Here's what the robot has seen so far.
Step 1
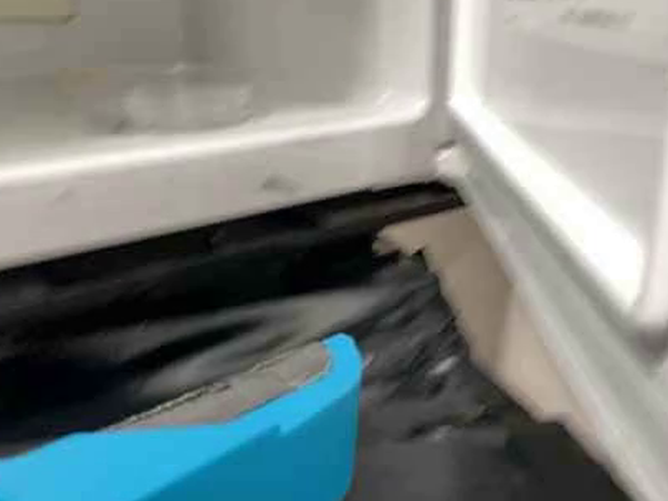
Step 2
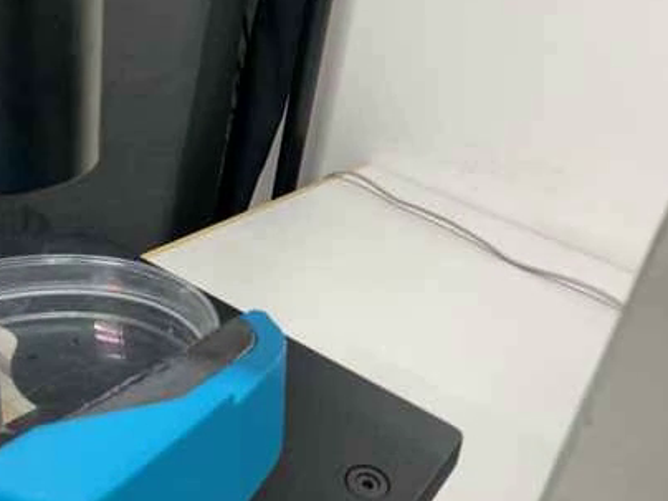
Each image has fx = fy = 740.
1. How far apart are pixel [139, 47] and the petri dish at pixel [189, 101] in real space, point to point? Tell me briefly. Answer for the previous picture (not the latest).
approx 21.2 cm
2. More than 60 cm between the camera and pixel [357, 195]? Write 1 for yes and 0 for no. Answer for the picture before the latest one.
0
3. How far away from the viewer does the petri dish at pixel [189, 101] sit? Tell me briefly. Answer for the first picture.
It's 33.1 cm away.
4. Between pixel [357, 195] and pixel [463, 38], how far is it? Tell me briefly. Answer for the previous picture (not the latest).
That's roughly 9.1 cm.
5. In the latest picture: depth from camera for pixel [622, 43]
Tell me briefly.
It's roughly 72.9 cm from the lens.
